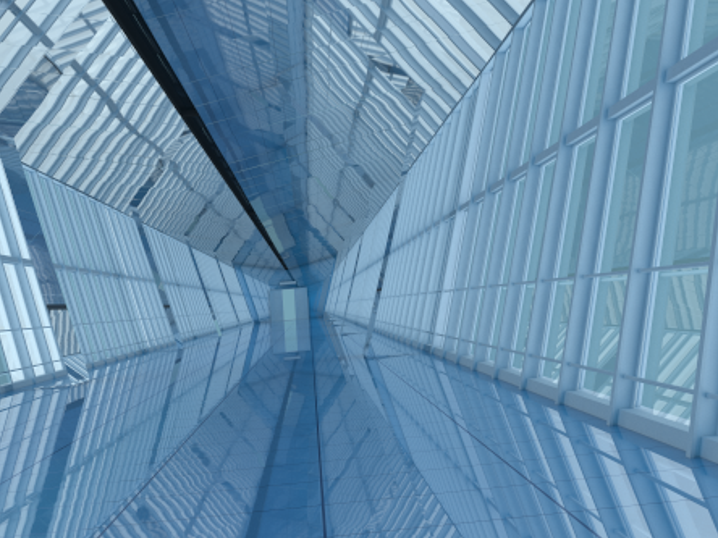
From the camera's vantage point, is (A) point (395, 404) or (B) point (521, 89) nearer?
(A) point (395, 404)

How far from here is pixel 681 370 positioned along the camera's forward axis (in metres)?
22.3

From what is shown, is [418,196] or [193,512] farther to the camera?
[418,196]

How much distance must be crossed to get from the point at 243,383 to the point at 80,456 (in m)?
8.51

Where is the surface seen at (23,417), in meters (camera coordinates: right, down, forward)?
(-3.69, 1.52, 16.46)

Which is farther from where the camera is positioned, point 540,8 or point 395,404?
point 540,8

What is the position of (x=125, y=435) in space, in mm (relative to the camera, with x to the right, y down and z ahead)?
(-1959, 1303, 12587)

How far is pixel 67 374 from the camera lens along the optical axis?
78.6 ft

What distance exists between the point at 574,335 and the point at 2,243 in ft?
47.6

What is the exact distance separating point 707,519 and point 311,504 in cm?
215

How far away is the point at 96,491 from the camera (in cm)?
864

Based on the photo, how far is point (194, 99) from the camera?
59.8 feet

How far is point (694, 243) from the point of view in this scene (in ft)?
75.4

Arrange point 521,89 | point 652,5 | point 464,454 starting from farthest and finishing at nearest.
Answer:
point 652,5 > point 521,89 > point 464,454

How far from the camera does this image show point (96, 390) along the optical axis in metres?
21.6

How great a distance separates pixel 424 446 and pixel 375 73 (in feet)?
38.4

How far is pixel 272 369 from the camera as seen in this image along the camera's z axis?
23.3 meters

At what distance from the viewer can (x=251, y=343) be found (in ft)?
141

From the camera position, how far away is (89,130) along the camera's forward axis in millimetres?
22852

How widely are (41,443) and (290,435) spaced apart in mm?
2598

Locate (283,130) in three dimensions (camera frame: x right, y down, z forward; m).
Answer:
(-1.30, -2.32, 24.01)

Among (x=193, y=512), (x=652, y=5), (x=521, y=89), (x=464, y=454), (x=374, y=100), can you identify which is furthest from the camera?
(x=652, y=5)

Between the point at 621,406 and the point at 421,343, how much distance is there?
1450 cm
